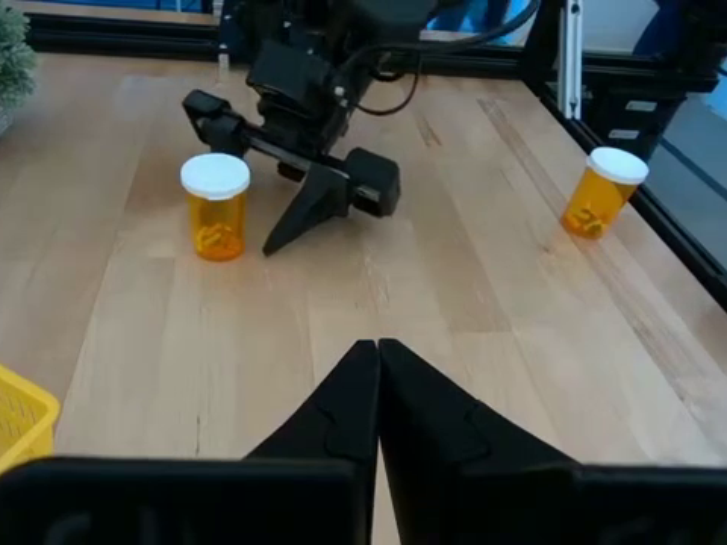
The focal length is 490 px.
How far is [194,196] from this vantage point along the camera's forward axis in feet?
1.025

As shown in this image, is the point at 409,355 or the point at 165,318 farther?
the point at 165,318

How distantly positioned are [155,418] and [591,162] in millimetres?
380

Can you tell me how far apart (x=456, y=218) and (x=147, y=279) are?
0.853ft

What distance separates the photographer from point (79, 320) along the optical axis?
0.294 metres

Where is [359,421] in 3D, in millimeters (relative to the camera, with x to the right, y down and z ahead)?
(-1, 21, 69)

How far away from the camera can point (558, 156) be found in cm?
55.4

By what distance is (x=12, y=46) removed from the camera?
1.189 ft

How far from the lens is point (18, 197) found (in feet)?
1.203

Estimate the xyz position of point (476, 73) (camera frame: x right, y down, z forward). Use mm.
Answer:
(153, -272, 685)

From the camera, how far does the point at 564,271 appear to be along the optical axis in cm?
40.8

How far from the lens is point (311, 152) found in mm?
372

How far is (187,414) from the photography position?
26.3cm

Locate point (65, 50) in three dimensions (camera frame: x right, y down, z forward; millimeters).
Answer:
(-361, -270, 565)

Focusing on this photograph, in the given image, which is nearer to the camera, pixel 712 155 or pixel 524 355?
pixel 524 355

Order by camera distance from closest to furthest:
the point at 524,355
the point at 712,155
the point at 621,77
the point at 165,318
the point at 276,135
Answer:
the point at 165,318 < the point at 524,355 < the point at 276,135 < the point at 621,77 < the point at 712,155

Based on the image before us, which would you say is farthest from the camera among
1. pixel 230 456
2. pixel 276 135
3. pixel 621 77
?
pixel 621 77

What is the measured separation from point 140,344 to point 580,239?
36.8 centimetres

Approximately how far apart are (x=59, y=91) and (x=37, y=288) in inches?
11.72

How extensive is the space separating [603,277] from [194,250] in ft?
1.059

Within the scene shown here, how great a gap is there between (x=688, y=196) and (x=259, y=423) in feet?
8.559

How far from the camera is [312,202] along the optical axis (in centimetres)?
35.4

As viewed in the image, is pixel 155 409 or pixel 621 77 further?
pixel 621 77
